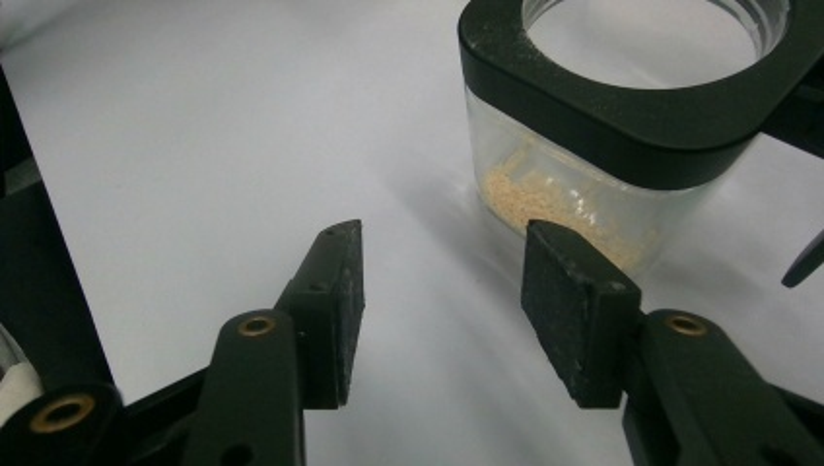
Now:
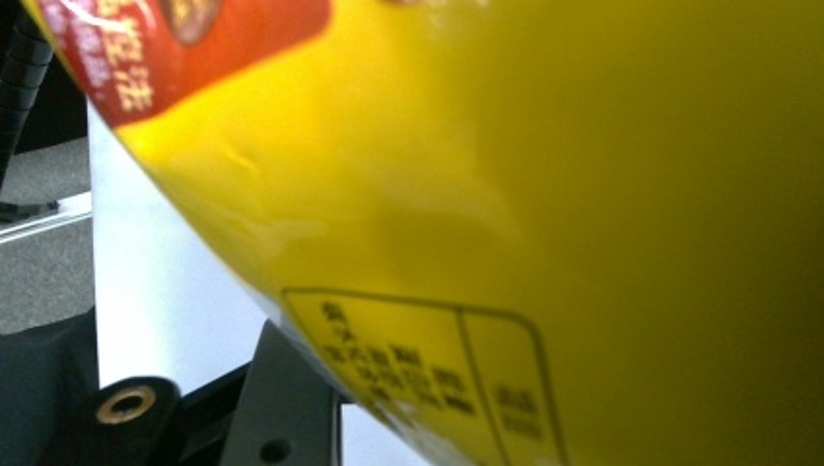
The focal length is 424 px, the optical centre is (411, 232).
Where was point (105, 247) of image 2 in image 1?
[32, 126]
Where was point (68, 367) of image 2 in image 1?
[33, 196]
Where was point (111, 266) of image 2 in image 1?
[39, 134]
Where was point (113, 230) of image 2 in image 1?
[34, 115]
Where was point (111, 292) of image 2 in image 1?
[42, 147]
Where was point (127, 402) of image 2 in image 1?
on the gripper
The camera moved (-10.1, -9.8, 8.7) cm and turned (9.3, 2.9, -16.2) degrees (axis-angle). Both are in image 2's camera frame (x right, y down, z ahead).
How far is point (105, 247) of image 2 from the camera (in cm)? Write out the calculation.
In image 1: (32, 126)
Lens distortion: small
Without the rotation = (32, 126) rotated by (-9.3, -2.9, 16.2) degrees = (47, 90)
Shift in y = 90 - 247 = -157 px
Pixels from centre = 90 - 232 = -142 px
Depth = (focal length × move down - pixels from centre × move ahead) / shift = (424 × (-9.8) - (-142) × 8.7) / (-157) = (-4155.2 - (-1235.4)) / (-157) = -2919.8 / (-157) = 18.6 cm
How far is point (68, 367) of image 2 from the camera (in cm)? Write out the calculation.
In image 1: (33, 196)
Lens distortion: small
Without the rotation = (33, 196) rotated by (-9.3, -2.9, 16.2) degrees = (18, 154)
Shift in y = 154 - 367 = -213 px
Pixels from centre = 154 - 232 = -78 px
Depth = (focal length × move down - pixels from centre × move ahead) / shift = (424 × (-9.8) - (-78) × 8.7) / (-213) = (-4155.2 - (-678.6)) / (-213) = -3476.6 / (-213) = 16.3 cm
